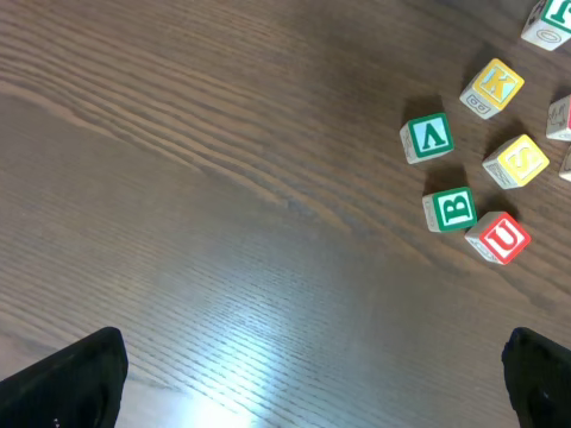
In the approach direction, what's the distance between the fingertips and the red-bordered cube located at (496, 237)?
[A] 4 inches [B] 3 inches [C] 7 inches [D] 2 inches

C

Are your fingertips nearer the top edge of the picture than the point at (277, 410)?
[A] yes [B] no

A

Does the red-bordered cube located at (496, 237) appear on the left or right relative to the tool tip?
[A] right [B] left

A

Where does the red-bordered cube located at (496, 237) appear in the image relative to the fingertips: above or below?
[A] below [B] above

B

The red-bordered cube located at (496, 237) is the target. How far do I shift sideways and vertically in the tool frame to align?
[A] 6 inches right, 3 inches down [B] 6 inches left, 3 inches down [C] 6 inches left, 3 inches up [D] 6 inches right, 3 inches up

A

